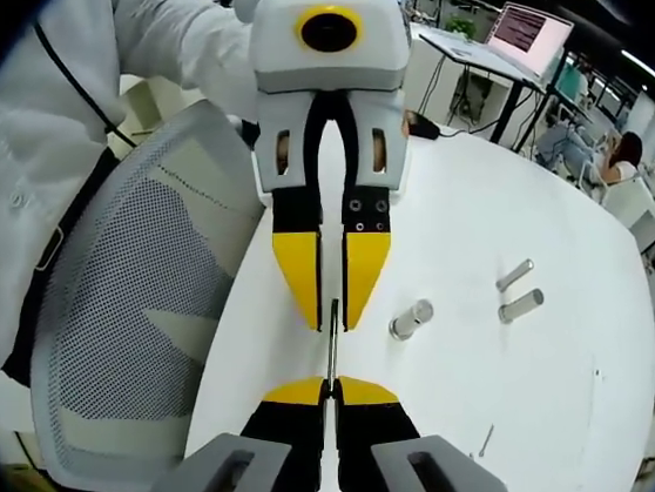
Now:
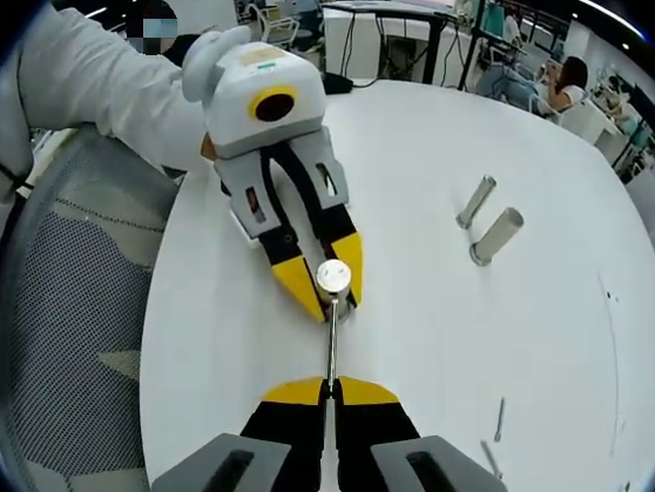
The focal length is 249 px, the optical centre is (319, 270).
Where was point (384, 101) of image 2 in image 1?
[461, 154]
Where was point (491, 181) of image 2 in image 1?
[530, 265]
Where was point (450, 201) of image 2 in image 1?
[494, 266]
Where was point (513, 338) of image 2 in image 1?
[510, 386]
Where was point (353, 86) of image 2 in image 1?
[440, 134]
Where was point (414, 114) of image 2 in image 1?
[484, 176]
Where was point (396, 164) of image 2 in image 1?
[461, 222]
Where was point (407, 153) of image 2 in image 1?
[472, 214]
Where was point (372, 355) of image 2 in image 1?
[412, 370]
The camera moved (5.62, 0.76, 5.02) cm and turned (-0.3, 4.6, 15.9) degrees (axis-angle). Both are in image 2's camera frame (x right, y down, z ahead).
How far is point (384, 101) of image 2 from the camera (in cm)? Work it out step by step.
In image 1: (461, 154)
Lens distortion: too large to triangulate
Depth: about 32.8 cm
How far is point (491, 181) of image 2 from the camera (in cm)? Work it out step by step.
In image 1: (530, 265)
Lens distortion: too large to triangulate
Depth: about 16.3 cm
